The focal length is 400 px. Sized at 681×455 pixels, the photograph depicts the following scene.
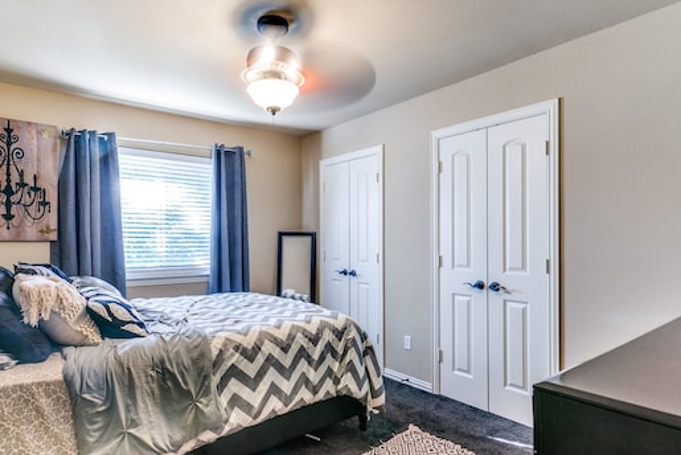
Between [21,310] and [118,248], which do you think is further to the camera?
[118,248]

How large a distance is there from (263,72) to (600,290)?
2.43 m

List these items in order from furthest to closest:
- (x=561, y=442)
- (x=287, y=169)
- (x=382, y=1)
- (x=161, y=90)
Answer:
(x=287, y=169), (x=161, y=90), (x=382, y=1), (x=561, y=442)

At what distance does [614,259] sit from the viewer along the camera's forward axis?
8.01ft

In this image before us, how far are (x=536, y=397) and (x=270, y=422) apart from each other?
5.76 ft

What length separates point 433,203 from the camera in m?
3.43

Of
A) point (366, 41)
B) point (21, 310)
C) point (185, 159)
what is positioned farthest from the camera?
point (185, 159)

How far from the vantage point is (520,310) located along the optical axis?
2871 mm

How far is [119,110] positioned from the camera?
3636mm

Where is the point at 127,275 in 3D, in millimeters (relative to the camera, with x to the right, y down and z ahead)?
(-1982, 451, 3632)

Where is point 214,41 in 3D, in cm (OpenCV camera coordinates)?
(-78, -115, 251)

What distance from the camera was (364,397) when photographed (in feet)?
8.49

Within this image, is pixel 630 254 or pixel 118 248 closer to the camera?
pixel 630 254

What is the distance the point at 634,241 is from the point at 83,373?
9.70ft

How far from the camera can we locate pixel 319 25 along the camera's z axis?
2.33 metres

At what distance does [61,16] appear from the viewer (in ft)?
7.21

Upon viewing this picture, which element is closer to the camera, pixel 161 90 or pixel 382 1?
pixel 382 1

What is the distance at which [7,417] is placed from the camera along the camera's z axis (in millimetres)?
1524

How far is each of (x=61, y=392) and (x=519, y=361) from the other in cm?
276

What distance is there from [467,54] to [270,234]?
9.18 feet

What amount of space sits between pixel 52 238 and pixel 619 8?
4.19 metres

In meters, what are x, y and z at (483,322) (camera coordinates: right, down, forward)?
(1.09, 0.73, 3.08)

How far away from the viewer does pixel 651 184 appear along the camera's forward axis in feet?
7.61
